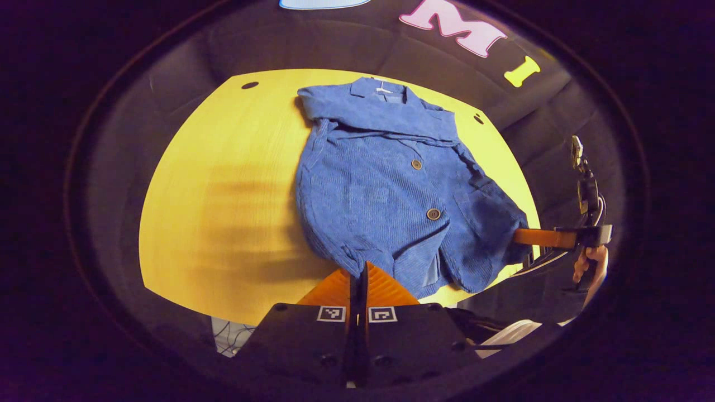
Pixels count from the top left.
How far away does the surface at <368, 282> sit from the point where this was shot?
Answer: 108mm.
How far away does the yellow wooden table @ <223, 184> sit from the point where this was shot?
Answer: 232mm.
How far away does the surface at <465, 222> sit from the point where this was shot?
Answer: 281mm.
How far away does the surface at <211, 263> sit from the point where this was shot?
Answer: 180mm.
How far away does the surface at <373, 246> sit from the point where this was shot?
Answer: 232mm.
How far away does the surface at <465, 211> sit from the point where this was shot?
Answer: 291mm.
